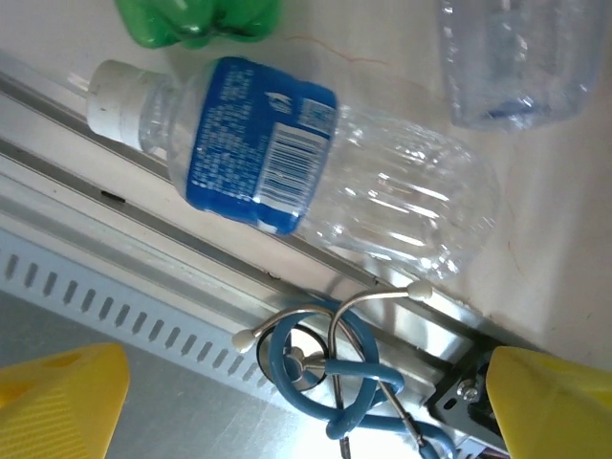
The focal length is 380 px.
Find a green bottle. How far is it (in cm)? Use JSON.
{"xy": [156, 23], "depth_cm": 12.9}
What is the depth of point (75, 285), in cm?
21.9
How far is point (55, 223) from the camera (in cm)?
20.3
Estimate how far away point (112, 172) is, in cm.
19.3
